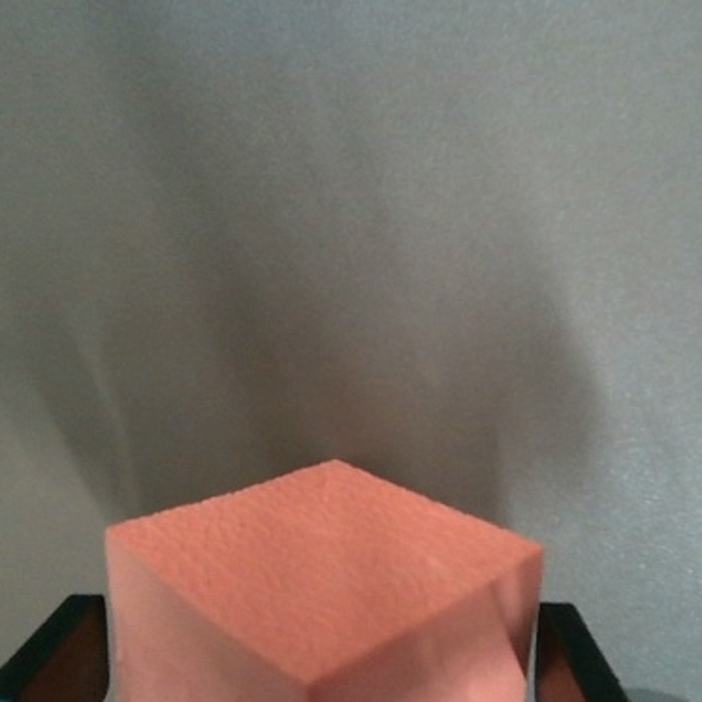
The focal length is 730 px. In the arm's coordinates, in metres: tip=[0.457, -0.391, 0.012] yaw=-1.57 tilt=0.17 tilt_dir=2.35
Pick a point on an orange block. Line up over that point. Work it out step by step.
Orange block: pixel (326, 559)
Where the gripper would land: (337, 601)
Offset right in the picture ≈ 0.007 m
Offset up in the picture ≈ 0.035 m
Picture right, in the arm's axes = (cos(yaw), sin(yaw)) = (cos(-1.57), sin(-1.57)) = (0.001, -1.000)
Picture up, in the arm's axes = (-sin(yaw), cos(yaw)) = (1.000, 0.001)
Move = offset right × picture right + offset up × picture up = 0.007 × (0.001, -1.000) + 0.035 × (1.000, 0.001) = (0.035, -0.007) m
New position = tip + move = (0.457, -0.391) + (0.035, -0.007) = (0.492, -0.398) m
Length of the move = √(0.035² + (-0.007)²) = 0.036 m
Lined up before moving (within 0.02 m)? 0.036 ≥ 0.02, so no
